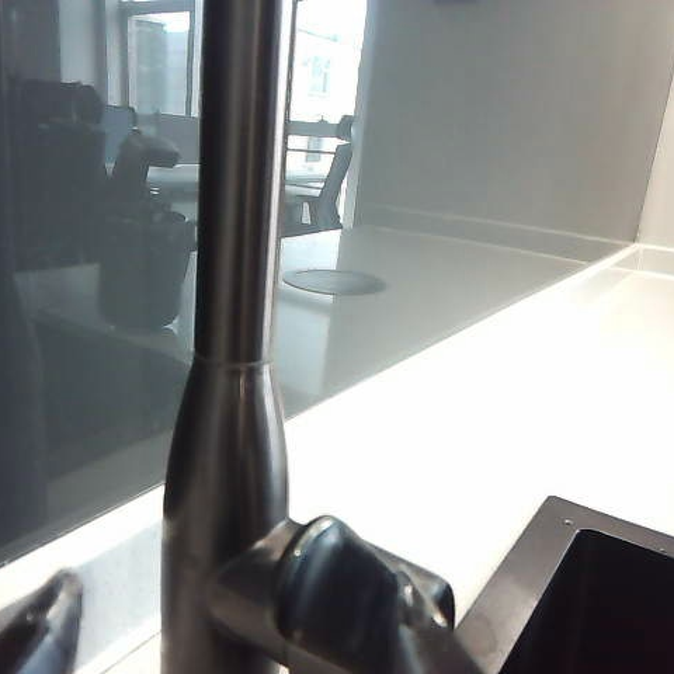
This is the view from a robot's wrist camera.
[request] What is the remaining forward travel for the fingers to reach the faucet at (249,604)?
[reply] Estimated 2.2 inches.
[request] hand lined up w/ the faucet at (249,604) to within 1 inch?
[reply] no
